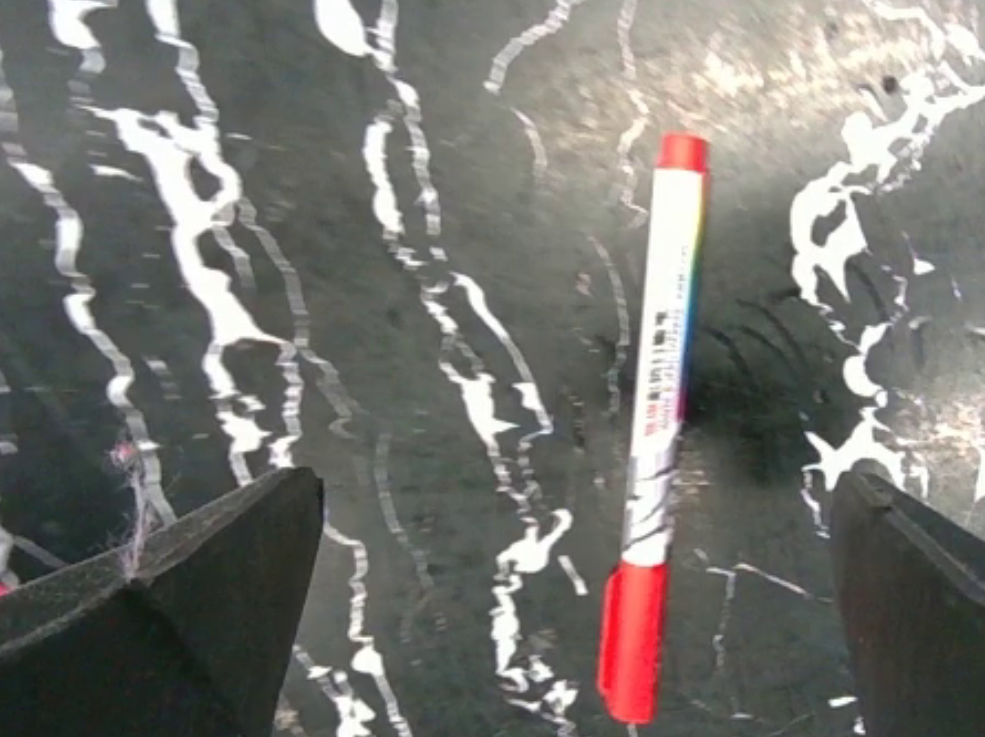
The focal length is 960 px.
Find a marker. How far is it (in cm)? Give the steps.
Location: (654, 414)
Edges: (622, 721), (683, 131)
Size in the image = sqrt((683 - 622)^2 + (721 - 131)^2) = 593 px
Actual size: about 14.1 cm
Depth = focal length * actual size / size in the image = 960 * 14.1 / 593 = 22.8 cm
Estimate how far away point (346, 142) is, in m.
0.23
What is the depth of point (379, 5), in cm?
22.1
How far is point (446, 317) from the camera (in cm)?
23.4
